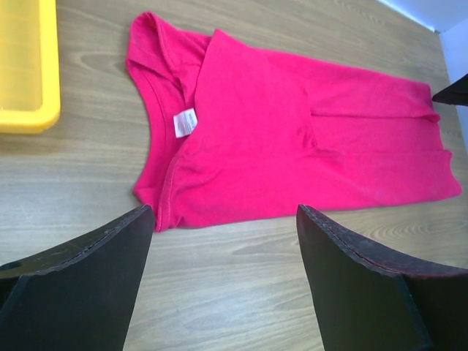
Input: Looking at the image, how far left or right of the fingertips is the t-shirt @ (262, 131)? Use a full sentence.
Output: The arm's lateral step to align the jaws with the t-shirt @ (262, 131) is 4.1 cm right.
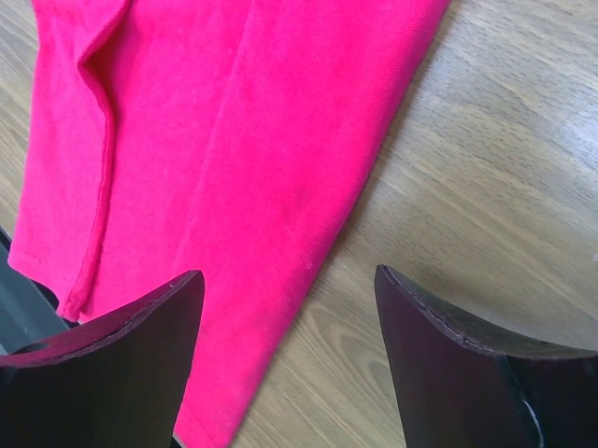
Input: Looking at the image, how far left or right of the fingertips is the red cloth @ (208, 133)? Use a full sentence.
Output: The arm's lateral step to align the jaws with the red cloth @ (208, 133) is 4.7 cm left.
